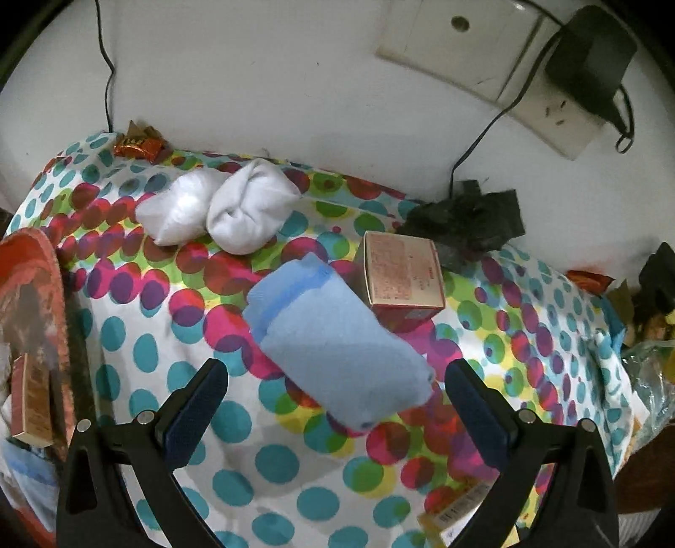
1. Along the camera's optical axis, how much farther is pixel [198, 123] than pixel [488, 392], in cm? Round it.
11 cm farther.
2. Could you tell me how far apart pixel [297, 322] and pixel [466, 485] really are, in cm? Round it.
It comes to 16 cm.
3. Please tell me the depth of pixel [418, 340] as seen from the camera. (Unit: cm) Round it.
16 cm.
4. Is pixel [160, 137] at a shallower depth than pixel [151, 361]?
No.
